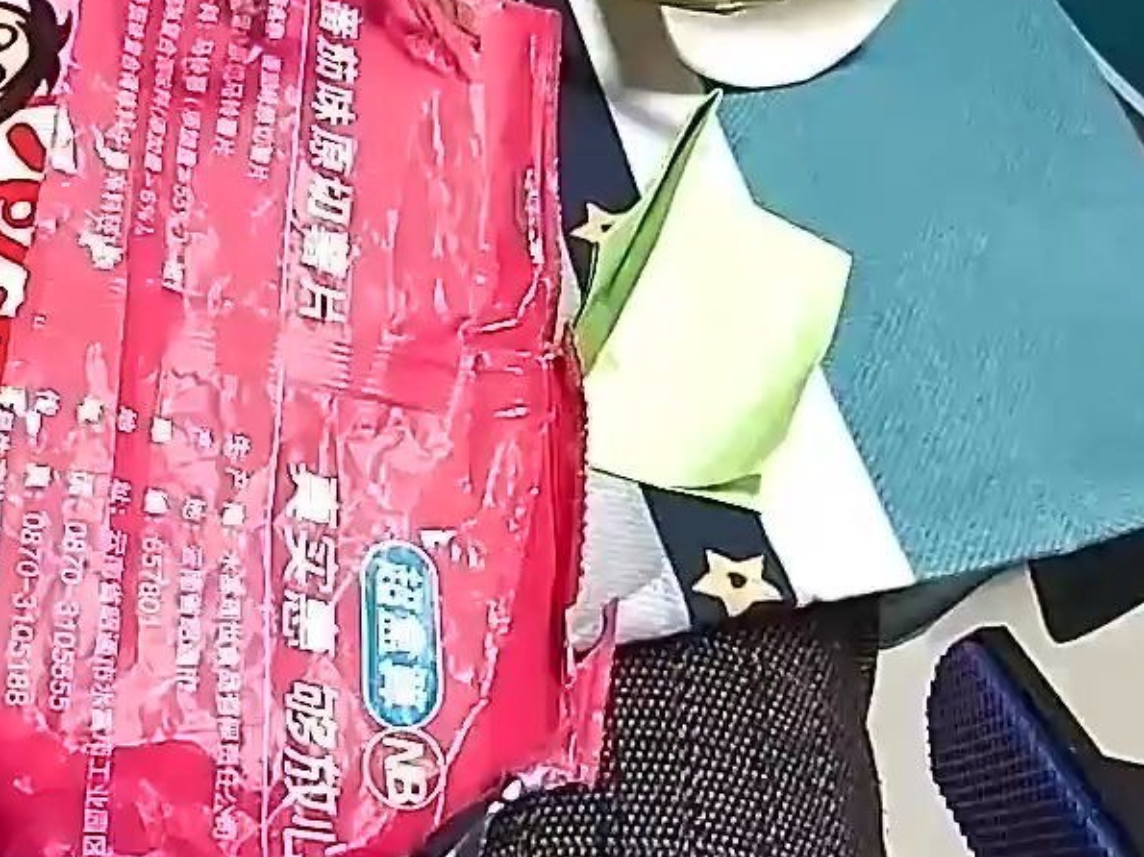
- Smaller in real life: the red plastic bag at (277, 515) or the pale green paper at (716, 341)?
= pale green paper
- Which way along the image's horizontal axis does the pale green paper at (716, 341) need to go to meet the red plastic bag at (277, 515)? Reply with left or right.
= left
- Assuming the pale green paper at (716, 341) stays put, should the red plastic bag at (277, 515) be carried down or up in the picture to reach it?
= up
